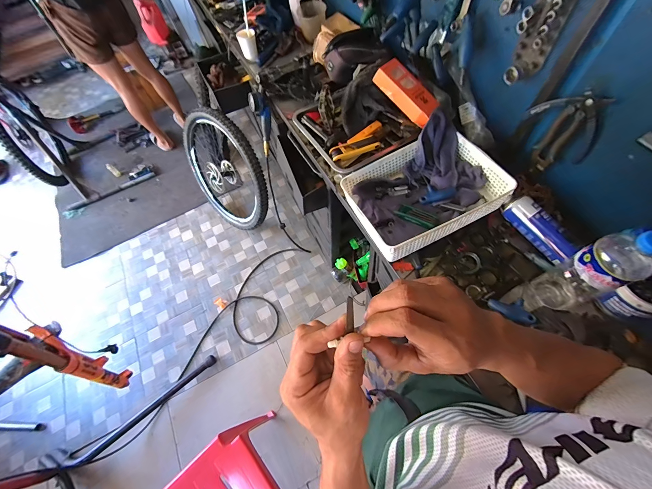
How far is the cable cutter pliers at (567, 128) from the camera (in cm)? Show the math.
Edge pixels: (533, 169), (614, 98)
Real size across the line of sight ~ 23.0 cm
Size in pixels = sqrt((614 - 533)**2 + (169 - 98)**2) = 108 px
Focal length ~ 280 px
Depth = focal length * real size / size in pixels = 280 * 23.0 / 108 = 59.6 cm
